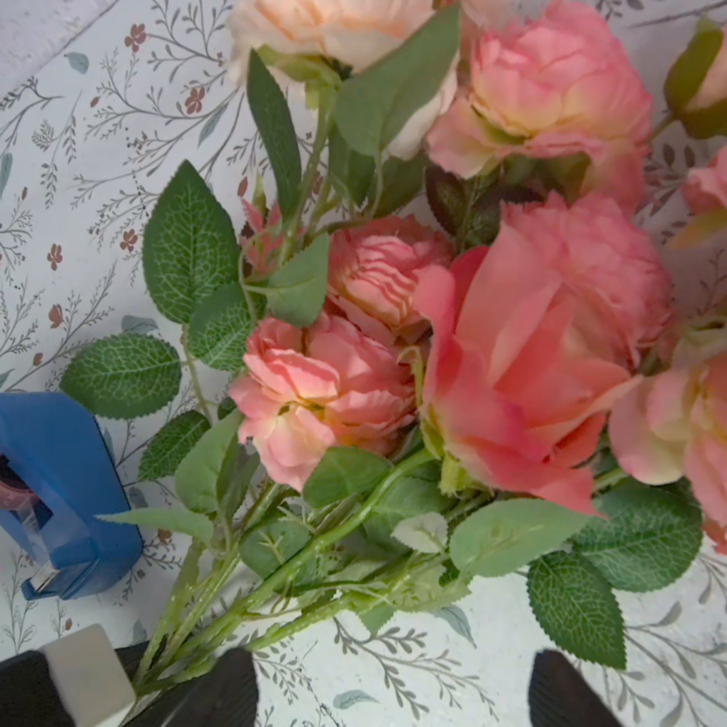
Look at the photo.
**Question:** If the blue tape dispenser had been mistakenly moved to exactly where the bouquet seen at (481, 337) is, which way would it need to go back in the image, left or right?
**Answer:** left

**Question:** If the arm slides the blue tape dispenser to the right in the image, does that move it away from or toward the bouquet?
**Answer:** toward

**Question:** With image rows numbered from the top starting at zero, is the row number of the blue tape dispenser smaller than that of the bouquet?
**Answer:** no

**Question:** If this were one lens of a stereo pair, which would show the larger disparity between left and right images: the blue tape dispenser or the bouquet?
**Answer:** the bouquet

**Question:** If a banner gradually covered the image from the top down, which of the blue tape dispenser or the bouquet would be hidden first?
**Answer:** the bouquet

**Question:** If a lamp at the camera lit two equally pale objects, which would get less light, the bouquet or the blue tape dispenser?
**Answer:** the blue tape dispenser

